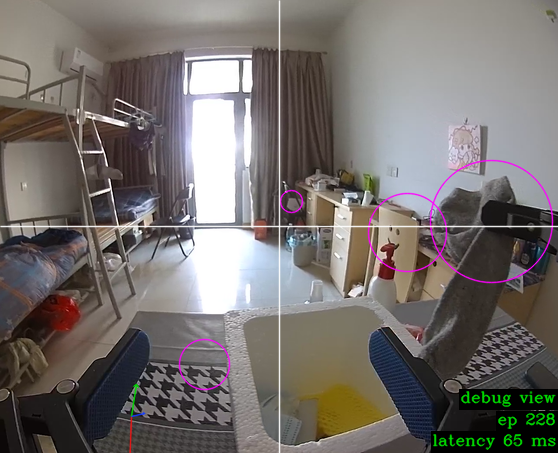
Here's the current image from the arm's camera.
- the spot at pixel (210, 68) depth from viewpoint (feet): 11.0
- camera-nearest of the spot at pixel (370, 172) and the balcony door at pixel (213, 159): spot at pixel (370, 172)
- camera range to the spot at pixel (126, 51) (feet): 9.5
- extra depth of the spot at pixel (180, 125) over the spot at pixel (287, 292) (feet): 3.8
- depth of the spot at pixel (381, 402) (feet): 0.7
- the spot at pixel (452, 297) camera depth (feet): 0.5
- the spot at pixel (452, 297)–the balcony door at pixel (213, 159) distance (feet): 12.5
